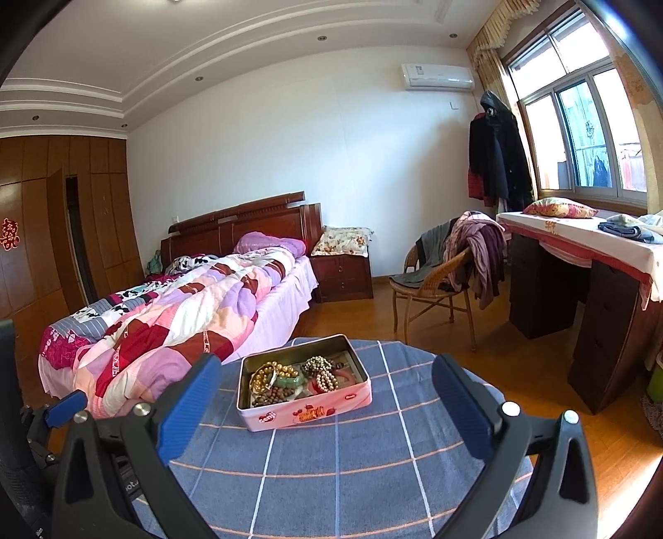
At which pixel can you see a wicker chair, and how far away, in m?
(435, 282), 1.143 m

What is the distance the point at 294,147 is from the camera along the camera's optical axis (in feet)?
7.771

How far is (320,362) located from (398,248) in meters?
2.291

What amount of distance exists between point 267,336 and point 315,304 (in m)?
1.203

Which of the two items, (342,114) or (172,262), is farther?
(172,262)

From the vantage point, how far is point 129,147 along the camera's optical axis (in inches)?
102.11

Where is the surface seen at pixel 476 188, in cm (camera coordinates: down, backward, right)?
(-84.8, -187.8, 137.7)

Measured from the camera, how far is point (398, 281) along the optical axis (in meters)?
1.411

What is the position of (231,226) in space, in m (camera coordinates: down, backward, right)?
(-0.603, -2.550, -0.985)

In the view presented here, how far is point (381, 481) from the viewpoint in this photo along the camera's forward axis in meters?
0.217

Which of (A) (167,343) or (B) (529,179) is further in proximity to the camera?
(B) (529,179)

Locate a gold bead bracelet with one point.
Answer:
(264, 375)

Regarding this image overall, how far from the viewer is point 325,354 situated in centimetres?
48.0

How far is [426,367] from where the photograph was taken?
0.393m

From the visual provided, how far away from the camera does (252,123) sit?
7.686 feet

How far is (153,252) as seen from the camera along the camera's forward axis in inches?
117.39

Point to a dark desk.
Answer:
[580,290]

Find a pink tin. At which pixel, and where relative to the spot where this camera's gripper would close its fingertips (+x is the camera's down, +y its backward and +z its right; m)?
(307, 415), offset (0.154, -0.202, -0.025)

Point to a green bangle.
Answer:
(287, 380)

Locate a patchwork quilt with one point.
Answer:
[174, 315]

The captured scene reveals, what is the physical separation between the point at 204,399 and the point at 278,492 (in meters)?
0.232

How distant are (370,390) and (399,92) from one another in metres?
2.828

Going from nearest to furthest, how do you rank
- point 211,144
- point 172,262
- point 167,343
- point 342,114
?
point 167,343 → point 342,114 → point 211,144 → point 172,262
